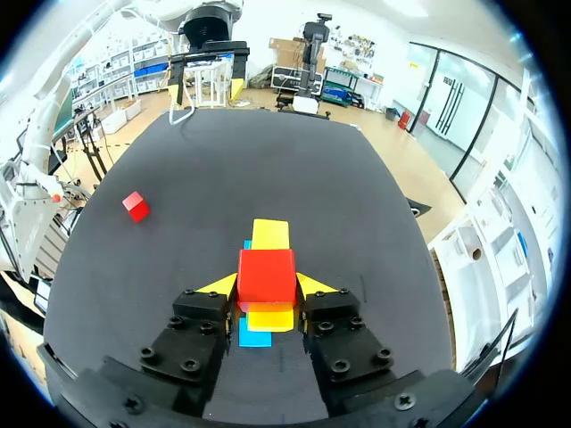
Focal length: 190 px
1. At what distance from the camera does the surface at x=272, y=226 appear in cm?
Approx. 15.5cm
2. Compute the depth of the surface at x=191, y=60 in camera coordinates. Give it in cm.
Approx. 22.6cm
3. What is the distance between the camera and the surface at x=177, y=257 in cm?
Approx. 21.4cm
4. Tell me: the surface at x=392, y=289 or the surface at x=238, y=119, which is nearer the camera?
The surface at x=392, y=289
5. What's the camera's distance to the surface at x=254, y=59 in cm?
Approx. 282.3cm
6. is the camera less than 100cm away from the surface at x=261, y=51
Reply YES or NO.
NO
